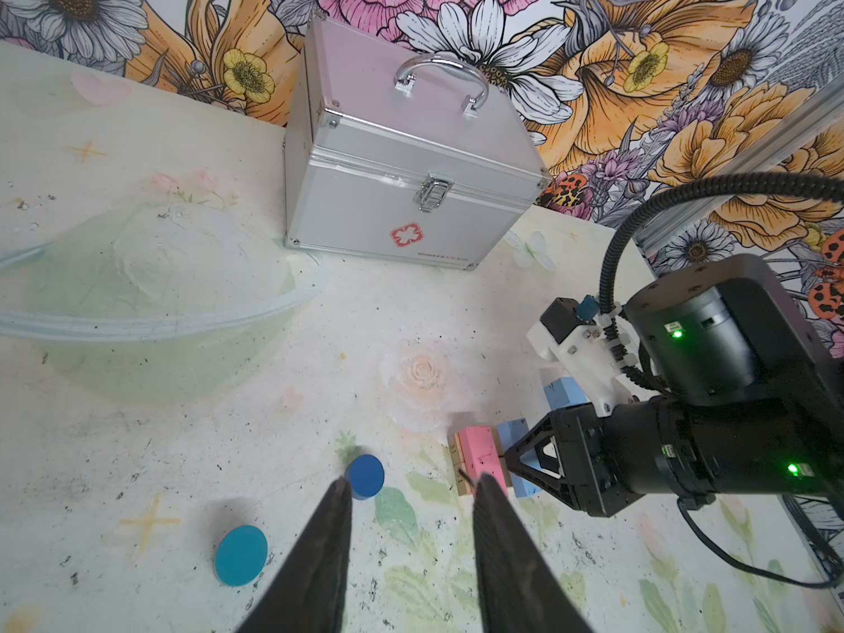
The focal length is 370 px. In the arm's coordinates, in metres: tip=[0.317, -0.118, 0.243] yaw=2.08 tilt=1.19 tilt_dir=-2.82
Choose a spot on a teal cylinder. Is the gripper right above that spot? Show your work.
Teal cylinder: at (241, 553)
Where the gripper would land: (269, 575)
Error right in the image ≈ -0.024 m
Error up in the image ≈ 0.009 m
Image right, in the arm's axes = (cos(yaw), sin(yaw)) = (cos(2.08), sin(2.08)) = (-0.487, 0.873)
Image up, in the arm's axes = (-sin(yaw), cos(yaw)) = (-0.873, -0.487)
Move = error right × image right + error up × image up = -0.024 × (-0.487, 0.873) + 0.009 × (-0.873, -0.487) = (0.004, -0.025) m
Goal = tip + move = (0.317, -0.118) + (0.004, -0.025) = (0.321, -0.143) m
Length of the move = √(0.004² + (-0.025)²) = 0.025 m
Lined up (within 0.02 m)? 0.025 ≥ 0.02, so no
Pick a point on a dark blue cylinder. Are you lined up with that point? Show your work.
Dark blue cylinder: at (365, 474)
Where the gripper would land: (269, 575)
Error right in the image ≈ 0.057 m
Error up in the image ≈ 0.062 m
Image right, in the arm's axes = (cos(yaw), sin(yaw)) = (cos(2.08), sin(2.08)) = (-0.487, 0.873)
Image up, in the arm's axes = (-sin(yaw), cos(yaw)) = (-0.873, -0.487)
Move = error right × image right + error up × image up = 0.057 × (-0.487, 0.873) + 0.062 × (-0.873, -0.487) = (-0.082, 0.020) m
Goal = tip + move = (0.317, -0.118) + (-0.082, 0.020) = (0.235, -0.098) m
Length of the move = √((-0.082)² + 0.020²) = 0.084 m
Lined up (within 0.02 m)? 0.084 ≥ 0.02, so no
